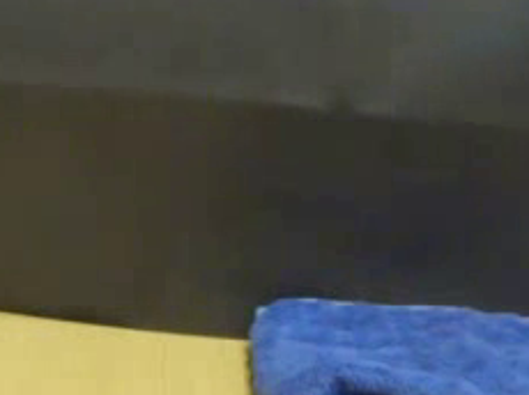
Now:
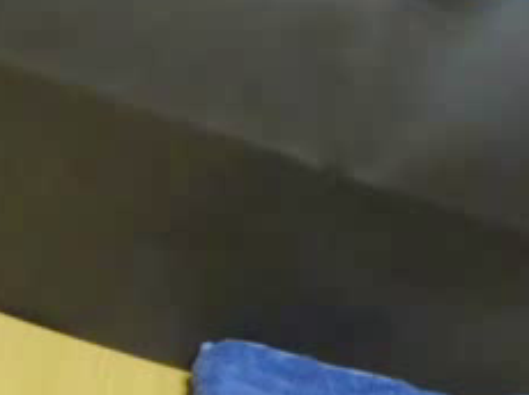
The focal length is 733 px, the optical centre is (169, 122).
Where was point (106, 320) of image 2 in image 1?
[157, 304]
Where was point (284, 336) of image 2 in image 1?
[338, 284]
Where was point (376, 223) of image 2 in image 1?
[403, 156]
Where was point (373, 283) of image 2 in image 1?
[417, 216]
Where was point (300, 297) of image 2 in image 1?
[346, 244]
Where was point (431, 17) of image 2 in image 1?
out of view
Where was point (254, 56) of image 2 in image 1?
[234, 16]
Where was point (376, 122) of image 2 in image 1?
[375, 56]
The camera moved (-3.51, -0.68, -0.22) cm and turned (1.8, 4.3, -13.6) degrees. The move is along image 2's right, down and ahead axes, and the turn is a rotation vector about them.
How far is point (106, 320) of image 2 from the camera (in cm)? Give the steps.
In image 1: (157, 304)
Lens distortion: too large to triangulate
Depth by eye ≈ 51.8 cm
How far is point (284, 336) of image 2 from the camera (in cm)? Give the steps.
In image 1: (338, 284)
Lens distortion: too large to triangulate
Depth by eye ≈ 53.0 cm
